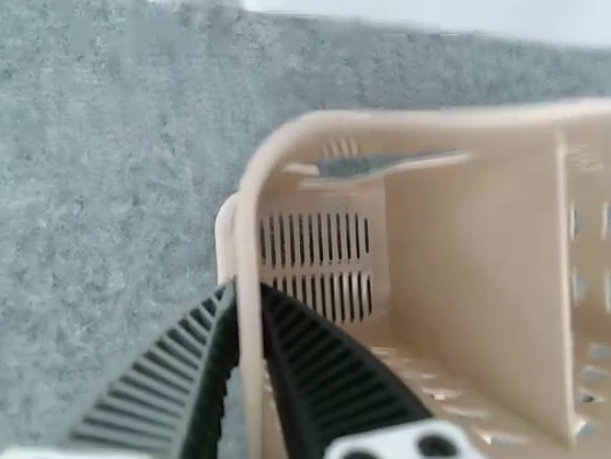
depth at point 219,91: 26.7cm
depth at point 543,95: 29.9cm
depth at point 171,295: 25.2cm
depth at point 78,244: 24.7cm
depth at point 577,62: 30.2cm
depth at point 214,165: 26.3cm
